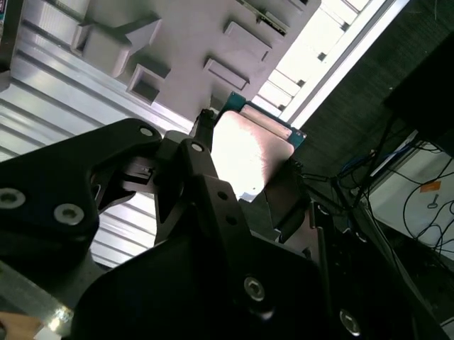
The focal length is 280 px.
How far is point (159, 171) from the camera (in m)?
0.104
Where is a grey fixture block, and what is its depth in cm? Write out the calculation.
Location: (250, 42)
Endpoints: (227, 27), (266, 54)
Span in pixels = √((266 − 227)² + (54 − 27)²) = 47 px
Physical span ≈ 5.5 cm
Distance from the camera = focal length × physical span / span in pixels = 280 × 5.5 / 47 = 32.8 cm
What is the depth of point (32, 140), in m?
0.414
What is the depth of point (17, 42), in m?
0.332
